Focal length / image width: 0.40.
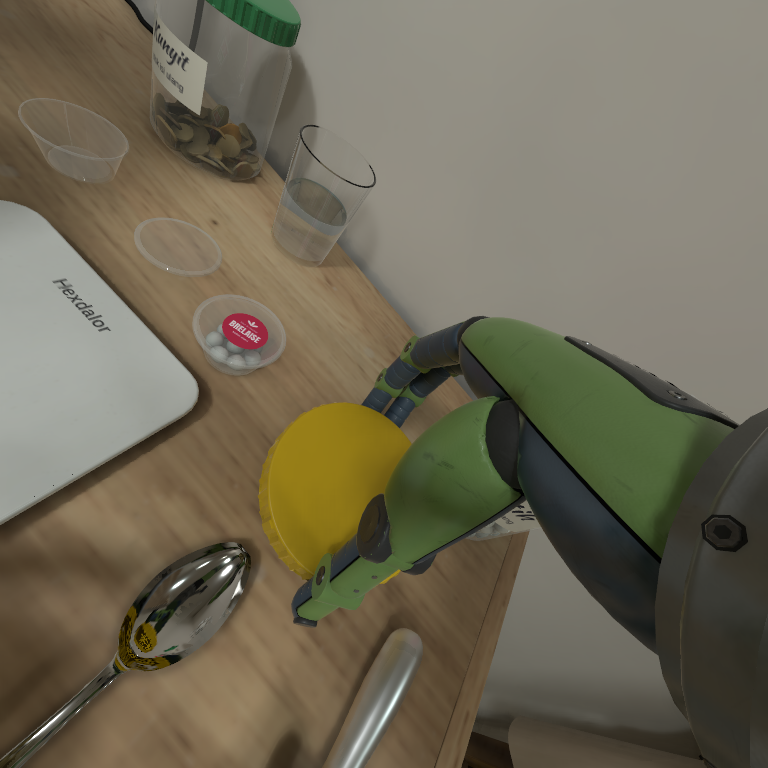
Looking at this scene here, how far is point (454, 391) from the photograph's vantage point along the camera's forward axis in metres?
0.38

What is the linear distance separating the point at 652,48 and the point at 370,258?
0.896 feet

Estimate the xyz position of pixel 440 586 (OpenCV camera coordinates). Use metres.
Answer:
(0.043, 0.153, 0.252)

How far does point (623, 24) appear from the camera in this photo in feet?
0.72

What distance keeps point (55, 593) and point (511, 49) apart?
436mm

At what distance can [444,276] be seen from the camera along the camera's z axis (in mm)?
360

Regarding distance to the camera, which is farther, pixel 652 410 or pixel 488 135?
pixel 488 135

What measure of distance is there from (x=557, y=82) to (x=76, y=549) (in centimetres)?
41.8

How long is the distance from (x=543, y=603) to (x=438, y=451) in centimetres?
57.5

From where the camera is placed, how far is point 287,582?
0.20m

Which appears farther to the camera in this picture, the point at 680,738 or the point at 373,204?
the point at 680,738

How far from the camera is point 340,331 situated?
1.070 feet

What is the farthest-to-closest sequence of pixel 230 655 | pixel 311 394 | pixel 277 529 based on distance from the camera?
pixel 311 394 → pixel 230 655 → pixel 277 529

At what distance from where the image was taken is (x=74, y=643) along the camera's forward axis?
0.14m

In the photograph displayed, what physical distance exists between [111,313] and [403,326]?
0.27m

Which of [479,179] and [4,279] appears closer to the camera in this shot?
[4,279]

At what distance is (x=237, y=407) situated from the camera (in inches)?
9.18

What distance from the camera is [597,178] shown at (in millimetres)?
259

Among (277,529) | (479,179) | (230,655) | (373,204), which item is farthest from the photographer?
(373,204)

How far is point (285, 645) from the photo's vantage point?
0.18m

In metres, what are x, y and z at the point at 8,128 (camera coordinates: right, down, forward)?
(-0.271, -0.184, 0.240)

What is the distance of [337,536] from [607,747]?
26.52 inches

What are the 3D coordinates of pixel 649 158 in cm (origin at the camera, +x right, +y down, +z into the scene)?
(19.1, -16.2, 23.9)
